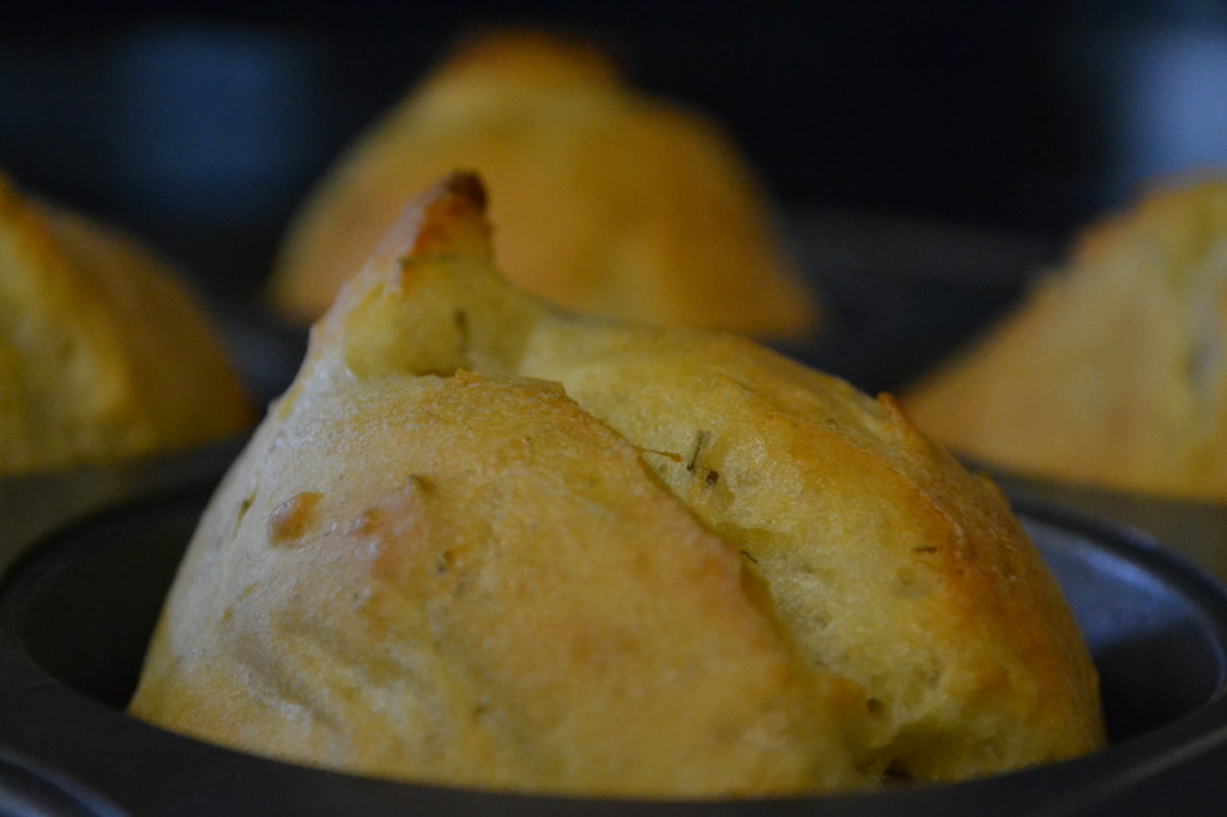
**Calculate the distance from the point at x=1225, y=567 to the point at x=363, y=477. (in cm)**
Approximately 7.9 centimetres

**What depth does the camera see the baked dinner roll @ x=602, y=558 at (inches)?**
Approximately 5.6 inches

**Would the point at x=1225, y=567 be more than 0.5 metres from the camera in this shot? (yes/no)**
No

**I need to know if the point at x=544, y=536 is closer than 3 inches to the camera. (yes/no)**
No

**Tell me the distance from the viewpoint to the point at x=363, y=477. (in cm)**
Approximately 15.2 centimetres

